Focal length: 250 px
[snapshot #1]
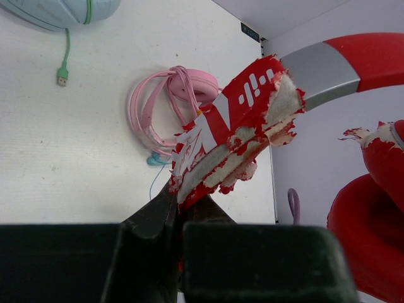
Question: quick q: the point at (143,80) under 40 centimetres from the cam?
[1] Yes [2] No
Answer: 2

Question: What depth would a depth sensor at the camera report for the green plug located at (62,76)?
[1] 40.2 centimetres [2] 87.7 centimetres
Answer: 1

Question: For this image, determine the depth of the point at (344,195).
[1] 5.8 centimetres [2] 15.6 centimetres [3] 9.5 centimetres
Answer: 2

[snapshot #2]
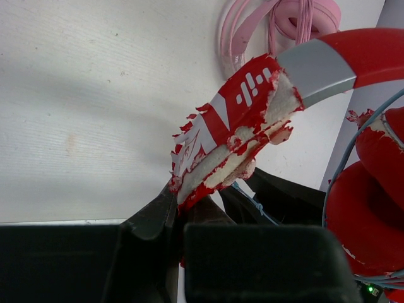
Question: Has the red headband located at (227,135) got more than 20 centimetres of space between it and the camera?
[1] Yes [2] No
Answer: 2

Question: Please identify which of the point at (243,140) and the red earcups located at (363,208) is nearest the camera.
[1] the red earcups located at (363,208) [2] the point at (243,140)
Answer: 2

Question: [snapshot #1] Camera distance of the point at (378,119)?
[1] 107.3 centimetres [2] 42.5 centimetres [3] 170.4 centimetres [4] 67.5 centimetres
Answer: 4

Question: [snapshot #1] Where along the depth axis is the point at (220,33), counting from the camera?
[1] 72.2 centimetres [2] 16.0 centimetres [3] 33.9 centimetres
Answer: 1

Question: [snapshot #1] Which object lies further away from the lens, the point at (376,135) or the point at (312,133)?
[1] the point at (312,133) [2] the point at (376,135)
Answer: 1

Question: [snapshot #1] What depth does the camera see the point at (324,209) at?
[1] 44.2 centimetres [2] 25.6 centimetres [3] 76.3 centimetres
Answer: 3

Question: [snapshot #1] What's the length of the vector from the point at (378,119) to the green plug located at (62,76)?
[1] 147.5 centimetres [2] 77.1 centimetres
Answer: 2

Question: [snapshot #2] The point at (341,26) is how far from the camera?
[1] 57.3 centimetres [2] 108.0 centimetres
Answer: 1

